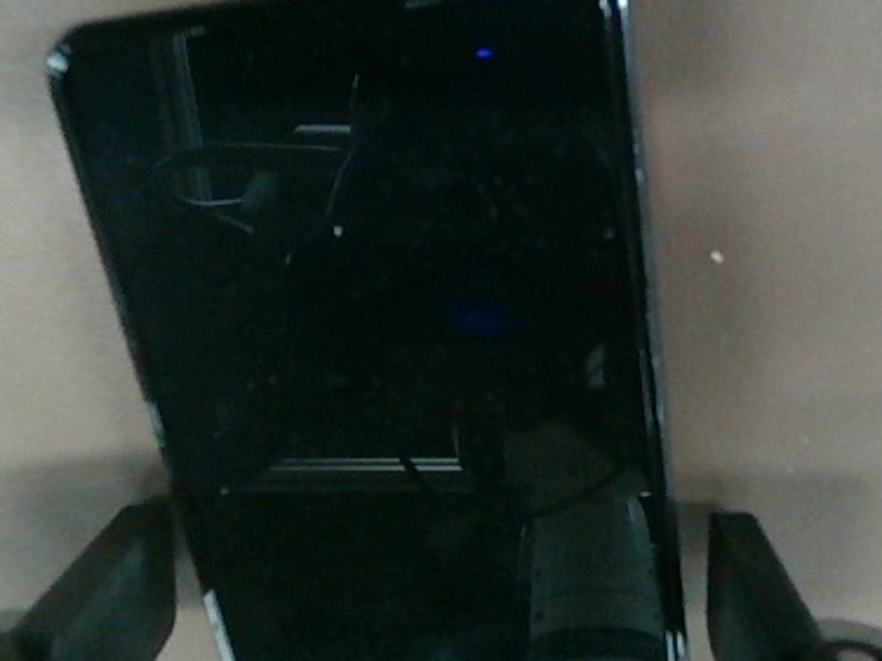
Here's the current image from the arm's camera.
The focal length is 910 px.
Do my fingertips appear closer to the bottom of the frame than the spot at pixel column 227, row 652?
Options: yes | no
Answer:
no
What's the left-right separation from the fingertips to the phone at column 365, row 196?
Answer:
8 mm to the left
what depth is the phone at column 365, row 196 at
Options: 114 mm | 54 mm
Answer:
114 mm
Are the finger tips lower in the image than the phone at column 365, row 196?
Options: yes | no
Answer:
yes
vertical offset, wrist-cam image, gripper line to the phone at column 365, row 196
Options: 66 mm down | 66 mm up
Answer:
66 mm up
